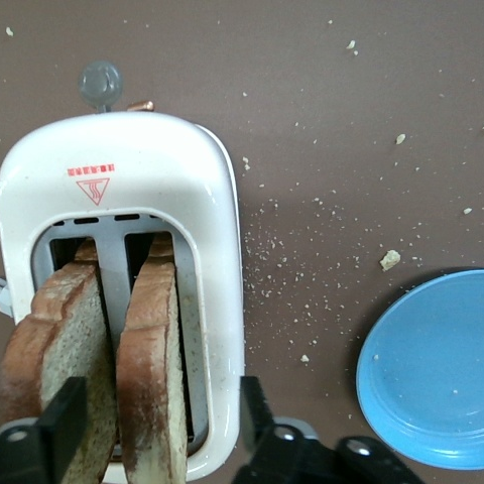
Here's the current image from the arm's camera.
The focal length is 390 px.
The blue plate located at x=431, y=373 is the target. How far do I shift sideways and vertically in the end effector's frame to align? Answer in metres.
Right: 0.24 metres / down: 0.08 metres.
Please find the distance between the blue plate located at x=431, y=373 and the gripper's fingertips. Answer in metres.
0.32 metres.
